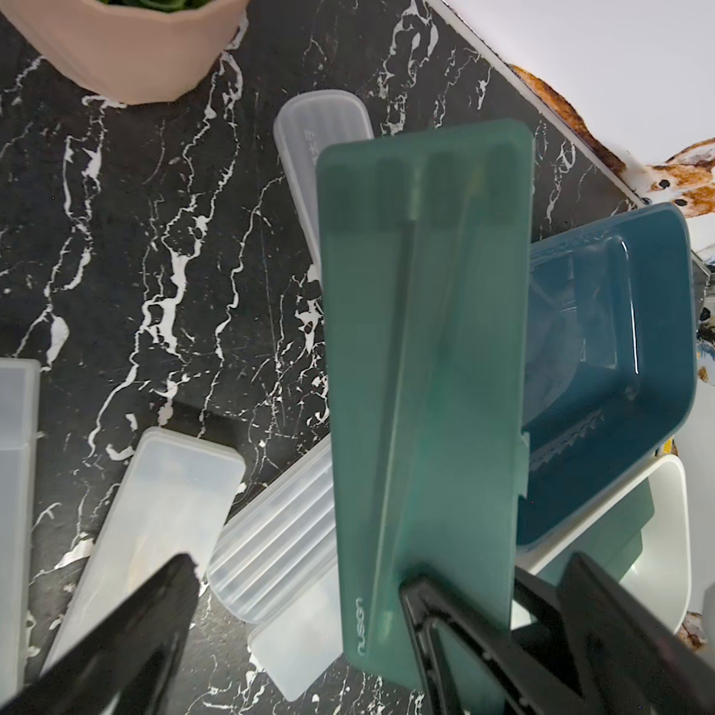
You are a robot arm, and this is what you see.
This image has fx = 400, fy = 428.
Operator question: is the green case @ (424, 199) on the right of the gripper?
yes
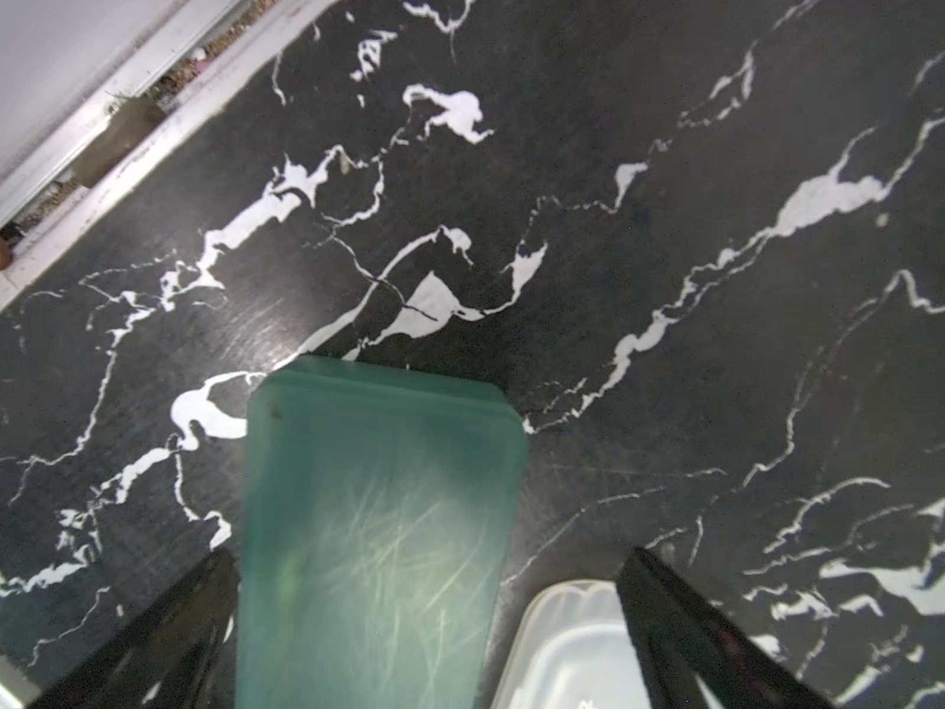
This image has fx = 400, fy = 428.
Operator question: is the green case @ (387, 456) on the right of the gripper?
no
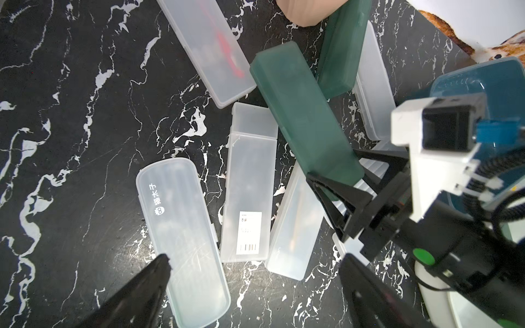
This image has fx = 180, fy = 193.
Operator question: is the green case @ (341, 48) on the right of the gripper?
yes
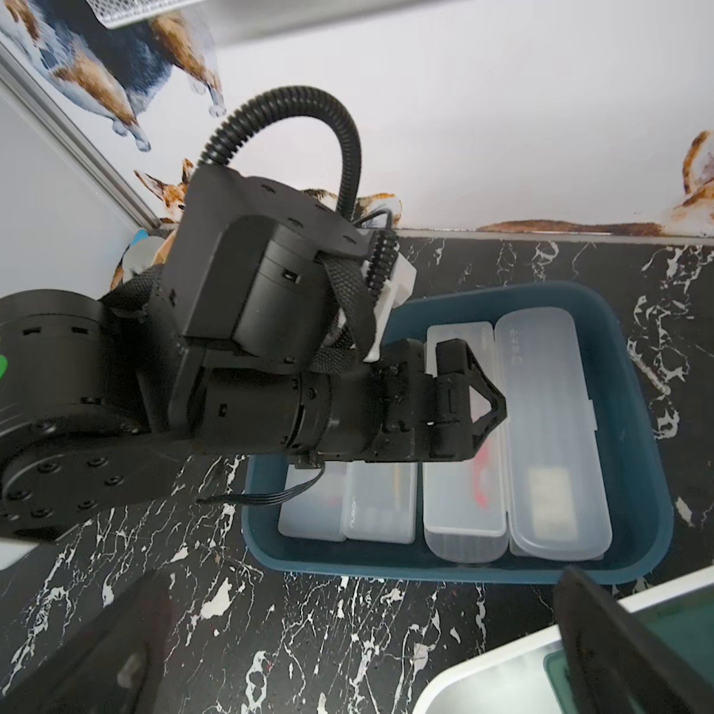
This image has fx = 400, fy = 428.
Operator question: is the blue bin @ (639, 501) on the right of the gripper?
yes
